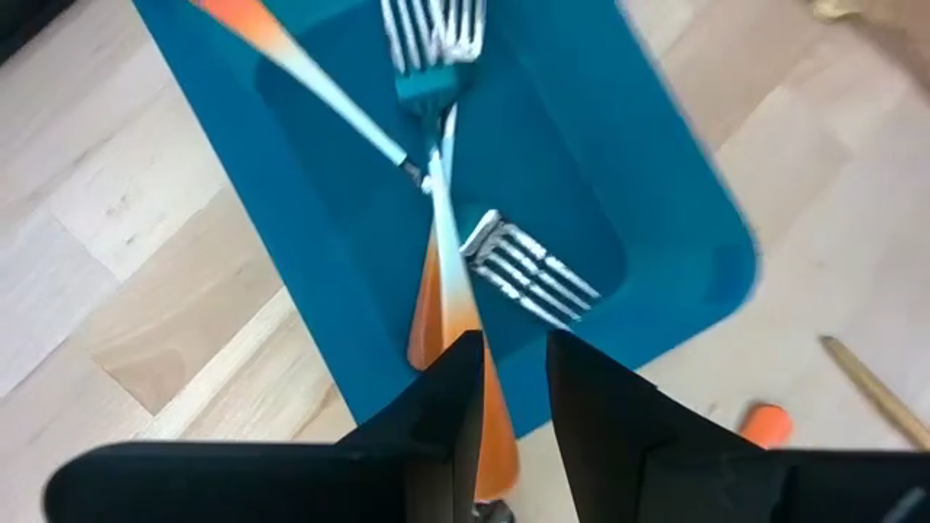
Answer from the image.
pre-approach fingertip alignment for the blue container at (683, 218): 6.4 cm to the right; 1.5 cm up.
fingers to the blue container at (683, 218) forward along the gripper's pointing direction: 6.2 cm.
